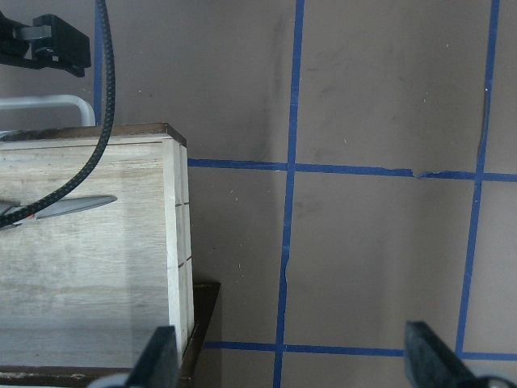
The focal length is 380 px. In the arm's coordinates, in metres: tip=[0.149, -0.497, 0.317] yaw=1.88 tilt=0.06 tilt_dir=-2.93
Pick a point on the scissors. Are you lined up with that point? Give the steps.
Scissors: at (65, 206)
Where the gripper would land: (270, 230)
Gap right in the picture ≈ -0.196 m
Gap up in the picture ≈ 0.044 m
Picture right, in the arm's axes = (cos(yaw), sin(yaw)) = (cos(1.88), sin(1.88)) = (-0.304, 0.953)
Picture up, in the arm's axes = (-sin(yaw), cos(yaw)) = (-0.953, -0.304)
Move = gap right × picture right + gap up × picture up = -0.196 × (-0.304, 0.953) + 0.044 × (-0.953, -0.304) = (0.018, -0.200) m
Target = tip + move = (0.149, -0.497) + (0.018, -0.200) = (0.167, -0.697) m
Distance to move = √(0.018² + (-0.200)²) = 0.201 m
Lined up (within 0.02 m)? 0.201 ≥ 0.02, so no
